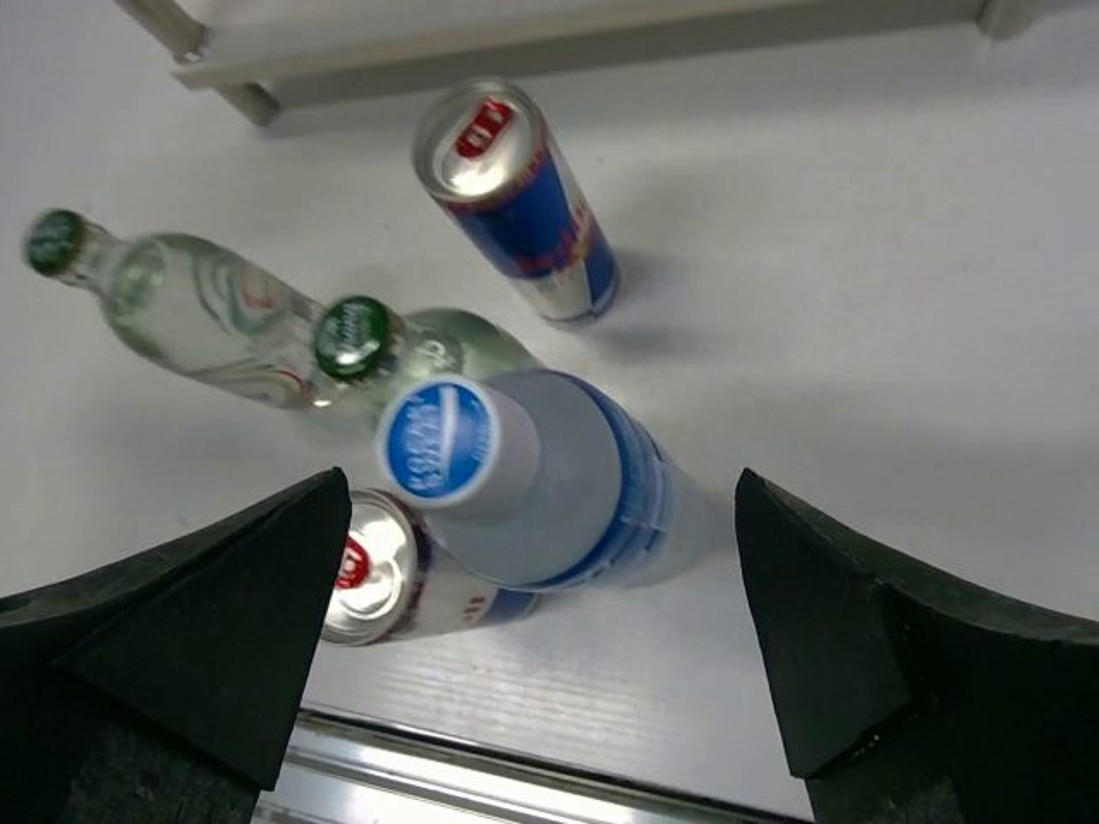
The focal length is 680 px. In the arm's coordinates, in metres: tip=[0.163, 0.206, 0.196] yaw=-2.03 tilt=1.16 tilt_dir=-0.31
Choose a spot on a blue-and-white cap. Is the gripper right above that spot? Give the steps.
Blue-and-white cap: at (455, 445)
Where the gripper would land: (539, 492)
Error right in the image: about -0.010 m
Error up in the image: about 0.007 m
Image right, in the arm's axes = (cos(yaw), sin(yaw)) = (cos(-2.03), sin(-2.03)) = (-0.443, -0.896)
Image up, in the arm's axes = (-sin(yaw), cos(yaw)) = (0.896, -0.443)
Move = error right * image right + error up * image up = -0.010 * (-0.443, -0.896) + 0.007 * (0.896, -0.443) = (0.011, 0.006) m
Target = tip + move = (0.163, 0.206) + (0.011, 0.006) = (0.174, 0.212) m
Distance to move = sqrt(0.011^2 + 0.006^2) = 0.013 m
Lined up (within 0.02 m)? 0.013 < 0.02, so yes
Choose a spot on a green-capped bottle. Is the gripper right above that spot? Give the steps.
Green-capped bottle: at (184, 301)
Where the gripper would land: (539, 492)
Error right in the image: about -0.187 m
Error up in the image: about 0.096 m
Image right, in the arm's axes = (cos(yaw), sin(yaw)) = (cos(-2.03), sin(-2.03)) = (-0.443, -0.896)
Image up, in the arm's axes = (-sin(yaw), cos(yaw)) = (0.896, -0.443)
Move = error right * image right + error up * image up = -0.187 * (-0.443, -0.896) + 0.096 * (0.896, -0.443) = (0.169, 0.125) m
Target = tip + move = (0.163, 0.206) + (0.169, 0.125) = (0.332, 0.331) m
Distance to move = sqrt(0.169^2 + 0.125^2) = 0.210 m
Lined up (within 0.02 m)? 0.210 >= 0.02, so no
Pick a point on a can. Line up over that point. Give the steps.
Can: at (490, 163)
Where the gripper would land: (539, 492)
Error right in the image: about -0.042 m
Error up in the image: about 0.128 m
Image right, in the arm's axes = (cos(yaw), sin(yaw)) = (cos(-2.03), sin(-2.03)) = (-0.443, -0.896)
Image up, in the arm's axes = (-sin(yaw), cos(yaw)) = (0.896, -0.443)
Move = error right * image right + error up * image up = -0.042 * (-0.443, -0.896) + 0.128 * (0.896, -0.443) = (0.133, -0.019) m
Target = tip + move = (0.163, 0.206) + (0.133, -0.019) = (0.296, 0.187) m
Distance to move = sqrt(0.133^2 + (-0.019)^2) = 0.134 m
Lined up to begin with (within 0.02 m)? 0.134 >= 0.02, so no
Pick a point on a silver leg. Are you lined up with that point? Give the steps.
Silver leg: at (177, 30)
Where the gripper would land: (539, 492)
Error right in the image: about -0.275 m
Error up in the image: about 0.301 m
Image right, in the arm's axes = (cos(yaw), sin(yaw)) = (cos(-2.03), sin(-2.03)) = (-0.443, -0.896)
Image up, in the arm's axes = (-sin(yaw), cos(yaw)) = (0.896, -0.443)
Move = error right * image right + error up * image up = -0.275 * (-0.443, -0.896) + 0.301 * (0.896, -0.443) = (0.392, 0.113) m
Target = tip + move = (0.163, 0.206) + (0.392, 0.113) = (0.555, 0.319) m
Distance to move = sqrt(0.392^2 + 0.113^2) = 0.408 m
Lined up (within 0.02 m)? 0.408 >= 0.02, so no
